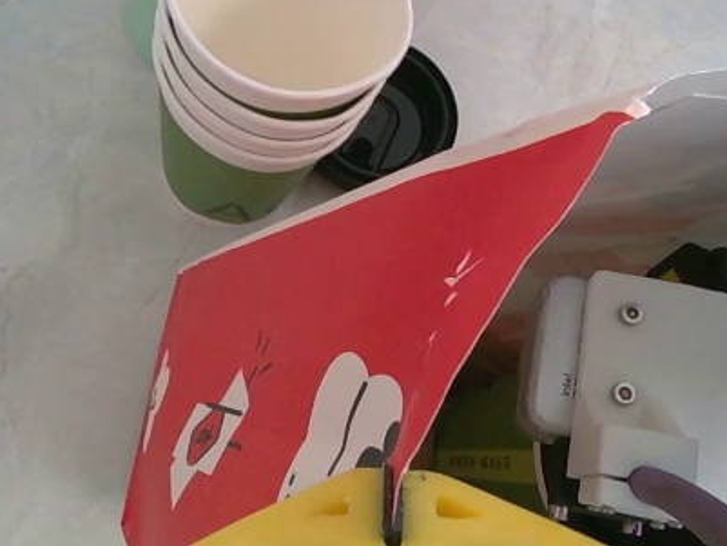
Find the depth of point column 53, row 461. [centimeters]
That's 31.9 centimeters.
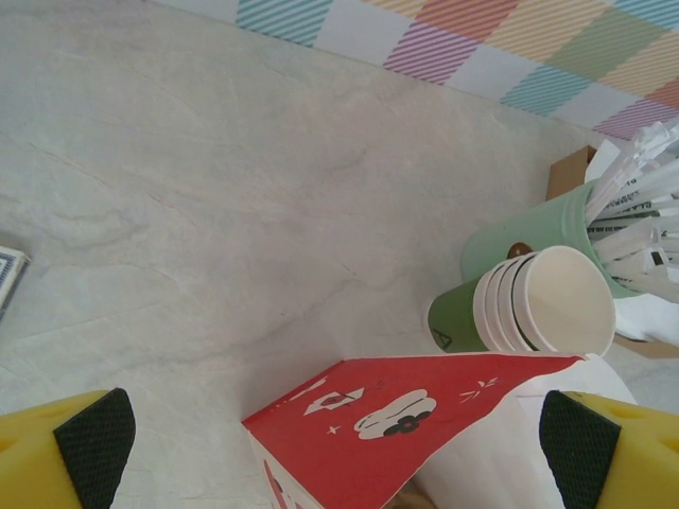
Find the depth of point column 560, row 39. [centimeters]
That's 45.8 centimeters.
